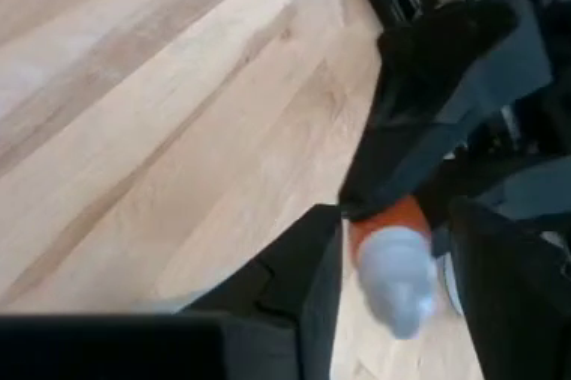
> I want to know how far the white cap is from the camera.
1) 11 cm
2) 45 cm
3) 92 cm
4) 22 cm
1) 11 cm
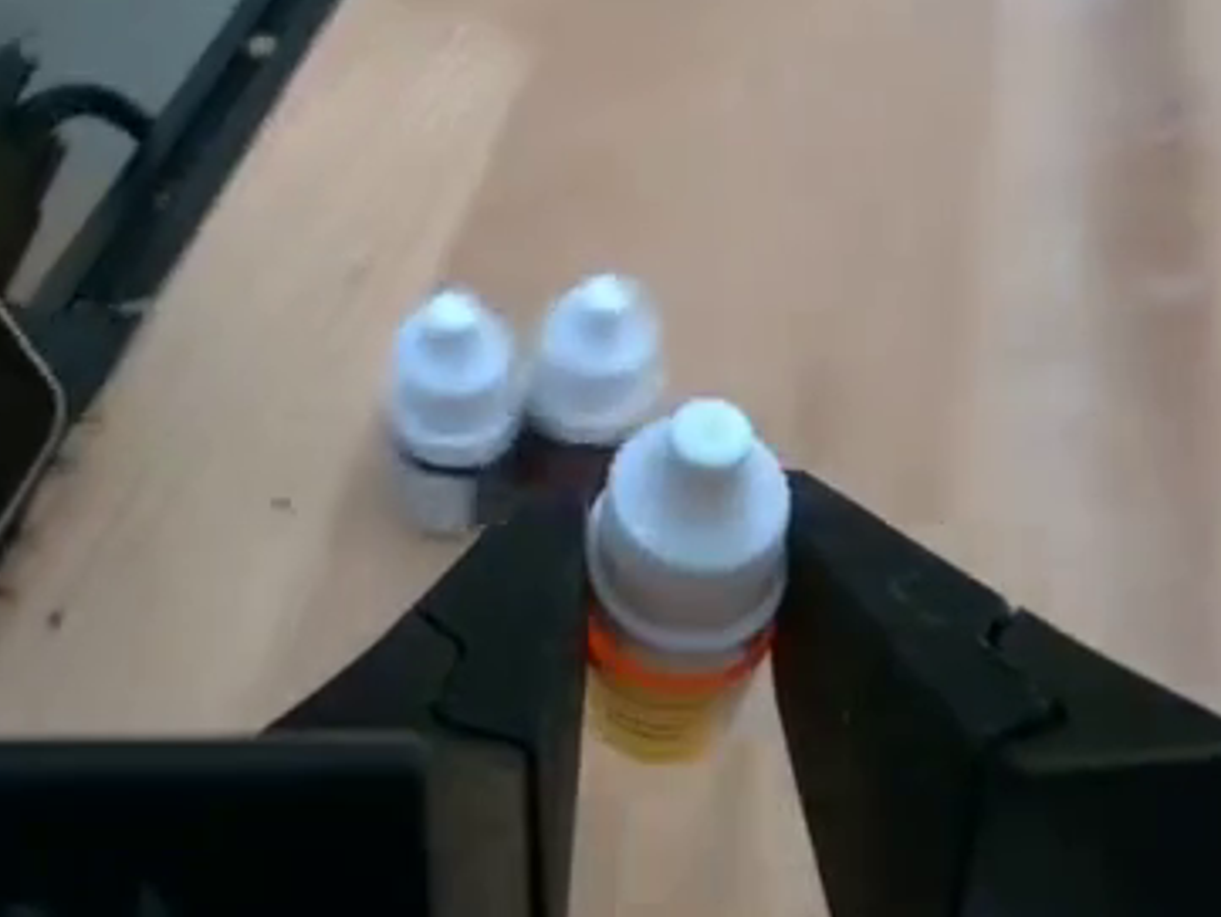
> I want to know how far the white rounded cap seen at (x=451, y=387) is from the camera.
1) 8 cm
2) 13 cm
2) 13 cm
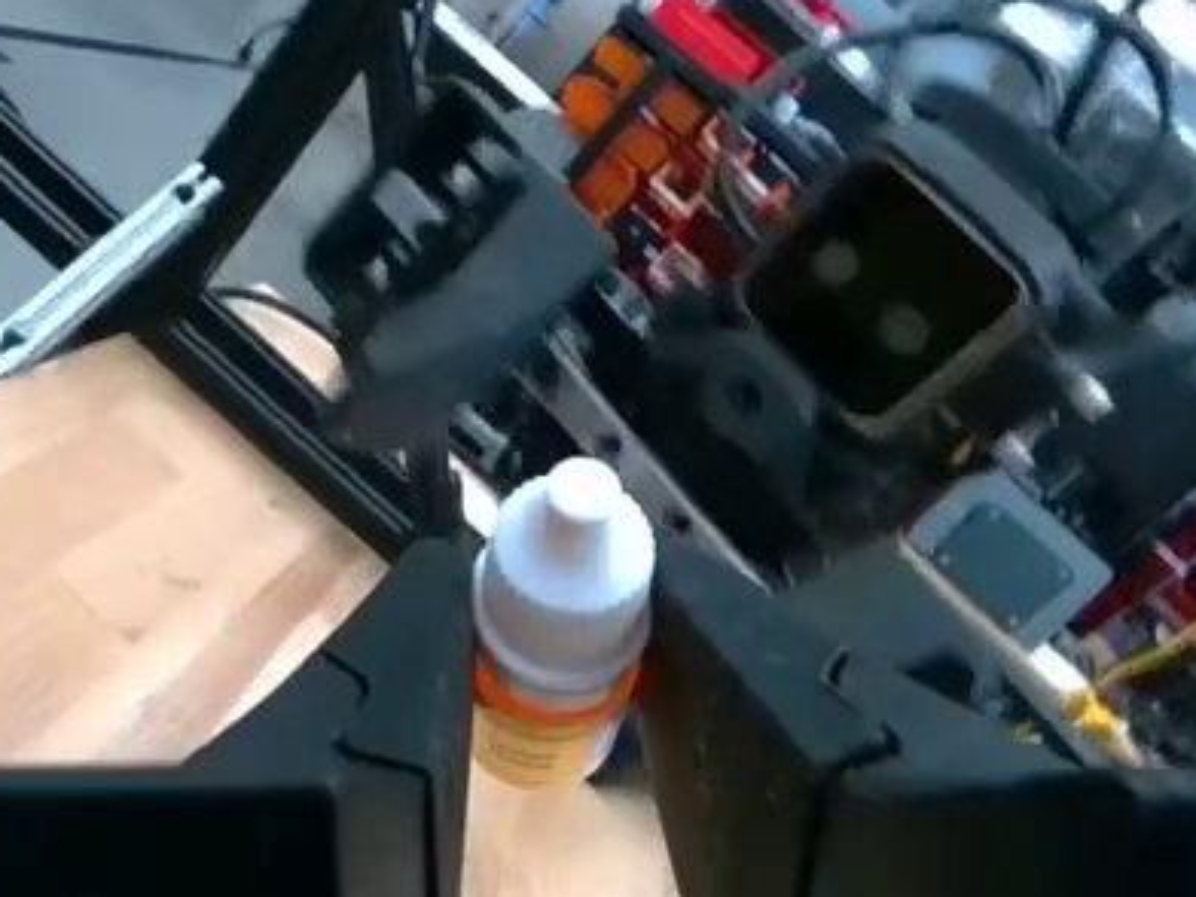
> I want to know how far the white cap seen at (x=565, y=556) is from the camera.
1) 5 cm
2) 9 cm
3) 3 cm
2) 9 cm
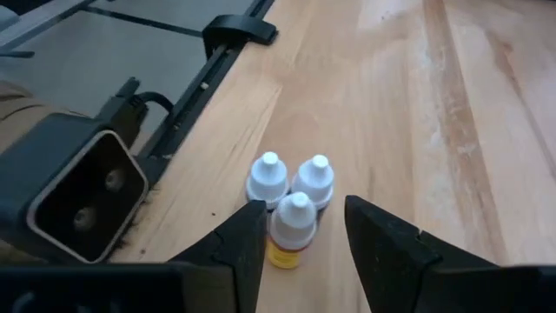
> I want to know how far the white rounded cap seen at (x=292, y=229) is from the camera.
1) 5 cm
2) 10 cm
2) 10 cm
